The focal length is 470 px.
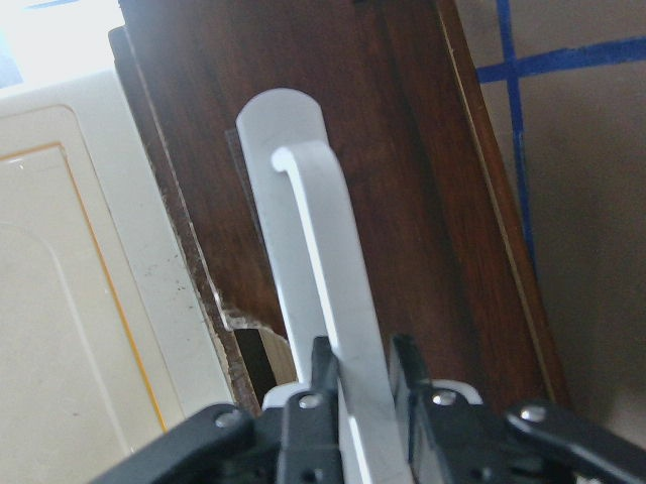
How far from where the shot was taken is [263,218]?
0.510 feet

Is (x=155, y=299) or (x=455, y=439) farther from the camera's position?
(x=155, y=299)

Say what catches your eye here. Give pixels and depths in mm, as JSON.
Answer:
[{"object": "white bar", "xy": [333, 292], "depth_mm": 132}]

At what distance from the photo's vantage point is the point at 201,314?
0.864 ft

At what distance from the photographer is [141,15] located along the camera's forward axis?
24.6 centimetres

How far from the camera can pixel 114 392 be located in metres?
0.254

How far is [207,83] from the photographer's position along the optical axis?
0.258 meters

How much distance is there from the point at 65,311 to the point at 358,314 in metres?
0.188

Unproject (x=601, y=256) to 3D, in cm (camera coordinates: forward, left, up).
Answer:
(25.5, -14.6, -0.9)

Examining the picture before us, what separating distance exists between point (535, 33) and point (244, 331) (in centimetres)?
22.1

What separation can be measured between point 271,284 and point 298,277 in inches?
4.45

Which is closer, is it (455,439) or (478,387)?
(455,439)

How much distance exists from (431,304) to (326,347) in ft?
0.535

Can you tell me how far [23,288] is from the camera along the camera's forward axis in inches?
9.55

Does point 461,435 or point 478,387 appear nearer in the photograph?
point 461,435

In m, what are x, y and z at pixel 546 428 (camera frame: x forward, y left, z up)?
(0.099, -0.045, -0.039)

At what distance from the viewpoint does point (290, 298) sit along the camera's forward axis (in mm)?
156

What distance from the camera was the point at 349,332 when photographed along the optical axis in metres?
0.133
